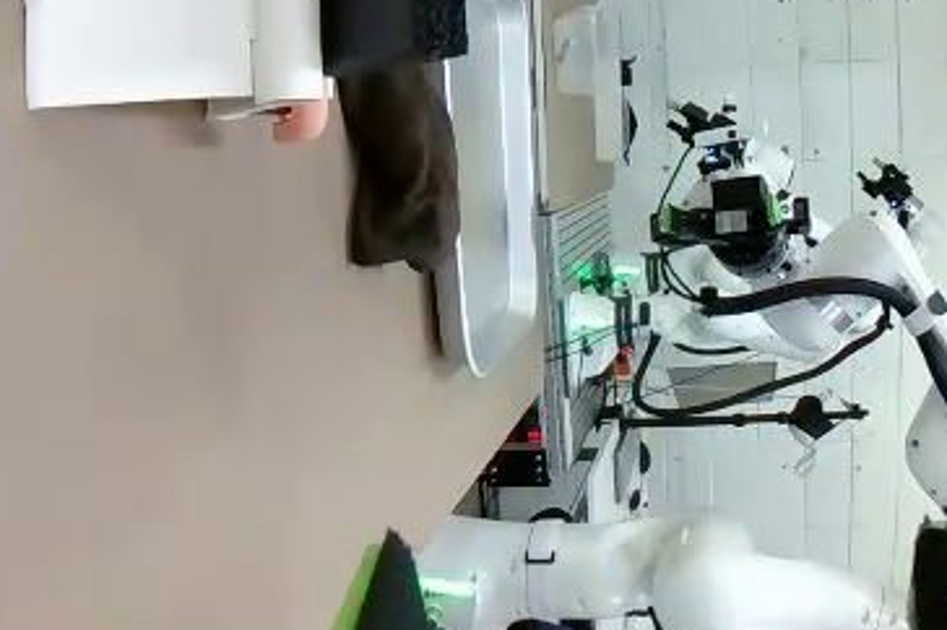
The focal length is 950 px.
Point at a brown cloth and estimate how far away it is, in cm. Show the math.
Position in the image: (401, 219)
Opposite edges: (356, 172), (457, 164)
Span in the image = √((457 - 356)² + (172 - 164)²) = 101 px
Physical span ≈ 6.9 cm
Distance = focal length × physical span / span in the image = 950 × 6.9 / 101 = 64.9 cm
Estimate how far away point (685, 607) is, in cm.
92.1
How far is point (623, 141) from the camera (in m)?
3.453
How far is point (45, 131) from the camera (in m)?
0.301
